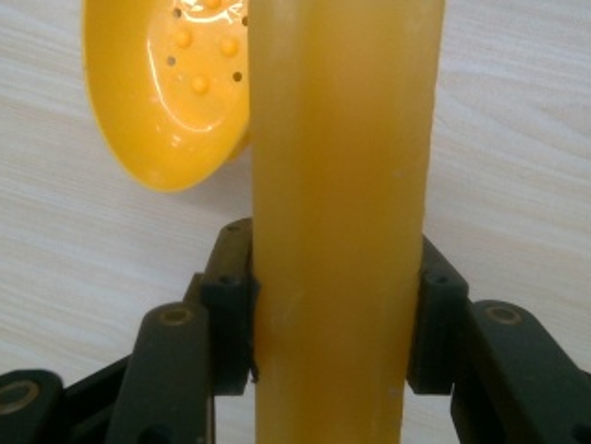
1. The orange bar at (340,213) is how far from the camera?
6.9cm
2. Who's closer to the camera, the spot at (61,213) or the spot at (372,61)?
The spot at (372,61)
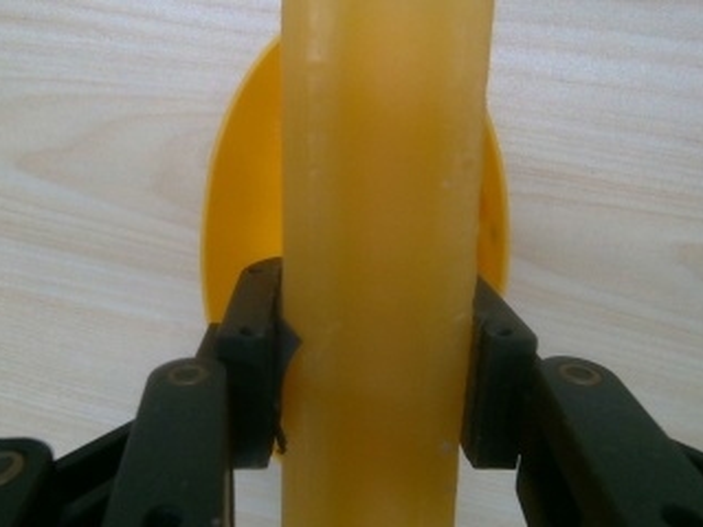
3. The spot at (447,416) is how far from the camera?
8.1cm
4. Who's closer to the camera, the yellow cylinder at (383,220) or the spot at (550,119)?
The yellow cylinder at (383,220)
